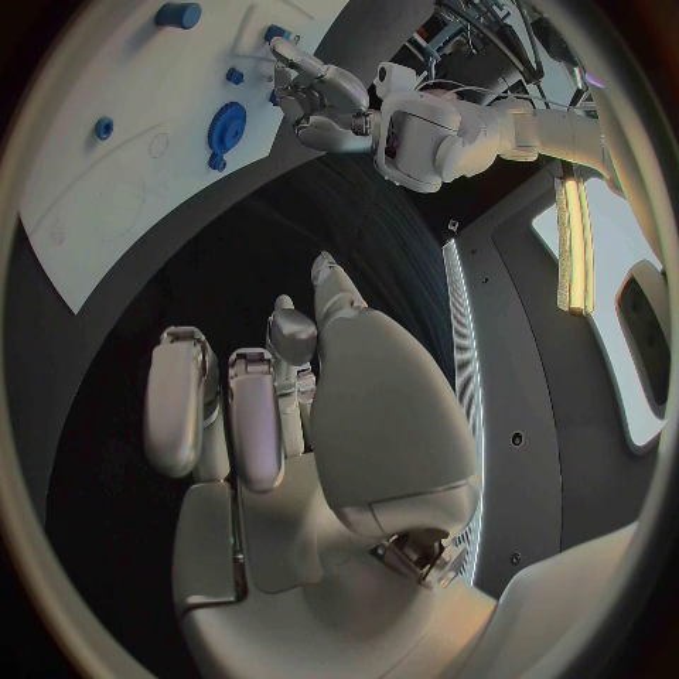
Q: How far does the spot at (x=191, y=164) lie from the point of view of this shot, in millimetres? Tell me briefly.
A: Measured from the camera, the spot at (x=191, y=164) is 161 millimetres away.
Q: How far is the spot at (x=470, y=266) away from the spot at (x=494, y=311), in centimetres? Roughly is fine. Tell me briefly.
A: The spot at (x=494, y=311) lies at a distance from the spot at (x=470, y=266) of about 79 centimetres.
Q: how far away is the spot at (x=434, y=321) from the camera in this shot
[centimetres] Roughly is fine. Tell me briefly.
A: In camera coordinates, the spot at (x=434, y=321) has a depth of 139 centimetres.
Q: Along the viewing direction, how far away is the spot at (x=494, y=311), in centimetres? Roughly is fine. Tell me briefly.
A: From the viewpoint of this photo, the spot at (x=494, y=311) is 138 centimetres away.
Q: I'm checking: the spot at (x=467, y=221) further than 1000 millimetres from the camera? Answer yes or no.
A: yes
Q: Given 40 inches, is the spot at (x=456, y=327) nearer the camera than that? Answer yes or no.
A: no
